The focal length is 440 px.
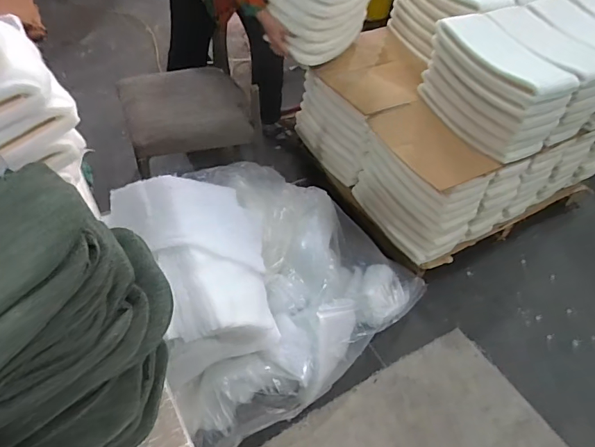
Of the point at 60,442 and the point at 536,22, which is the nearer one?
the point at 60,442

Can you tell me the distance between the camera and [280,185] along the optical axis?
157.1 cm

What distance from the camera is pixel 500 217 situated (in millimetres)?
1730

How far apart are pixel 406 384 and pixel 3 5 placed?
2.58 meters

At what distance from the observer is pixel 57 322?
488 mm

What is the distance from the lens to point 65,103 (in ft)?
2.14

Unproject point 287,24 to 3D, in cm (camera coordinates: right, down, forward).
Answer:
(-3.5, -68.2, 157.2)

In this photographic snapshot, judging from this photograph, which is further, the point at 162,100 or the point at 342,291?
the point at 162,100

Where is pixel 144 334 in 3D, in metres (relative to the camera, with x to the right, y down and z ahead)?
(-0.198, 0.144, 0.554)

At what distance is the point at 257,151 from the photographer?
1655mm

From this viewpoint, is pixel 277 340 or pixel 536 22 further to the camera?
pixel 536 22

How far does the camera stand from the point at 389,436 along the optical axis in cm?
131.0

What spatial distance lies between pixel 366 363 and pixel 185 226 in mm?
747

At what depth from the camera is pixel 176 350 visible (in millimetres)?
1100

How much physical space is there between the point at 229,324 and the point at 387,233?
0.89 m

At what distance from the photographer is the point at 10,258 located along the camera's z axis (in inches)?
19.29

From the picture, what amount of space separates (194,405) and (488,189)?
3.815ft

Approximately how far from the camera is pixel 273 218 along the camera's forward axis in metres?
1.48

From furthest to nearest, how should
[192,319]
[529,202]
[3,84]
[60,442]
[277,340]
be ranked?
[529,202], [277,340], [192,319], [3,84], [60,442]

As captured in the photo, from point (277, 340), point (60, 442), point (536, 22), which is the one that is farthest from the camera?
point (536, 22)

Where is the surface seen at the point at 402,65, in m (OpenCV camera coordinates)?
(0.413, -0.610, 1.759)

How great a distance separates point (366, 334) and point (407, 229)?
0.45m

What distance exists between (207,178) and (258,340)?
0.66 meters
